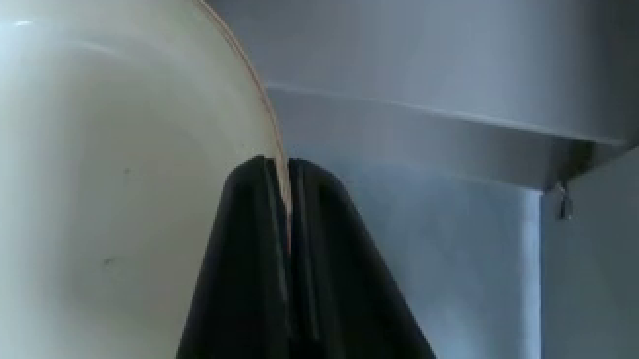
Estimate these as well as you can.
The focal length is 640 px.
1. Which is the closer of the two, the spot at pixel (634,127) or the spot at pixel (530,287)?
spot at pixel (634,127)
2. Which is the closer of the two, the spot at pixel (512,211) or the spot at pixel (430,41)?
spot at pixel (430,41)
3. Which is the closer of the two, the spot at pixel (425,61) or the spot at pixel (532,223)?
spot at pixel (425,61)
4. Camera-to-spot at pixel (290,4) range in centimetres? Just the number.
57.4
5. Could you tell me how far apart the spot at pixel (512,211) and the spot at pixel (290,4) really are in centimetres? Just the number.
46.1
